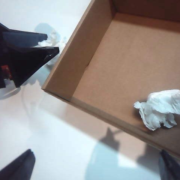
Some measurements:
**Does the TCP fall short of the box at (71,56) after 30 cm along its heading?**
no

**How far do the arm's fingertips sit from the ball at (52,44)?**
Estimated at 26.8 cm.

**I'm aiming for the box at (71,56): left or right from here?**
Left.

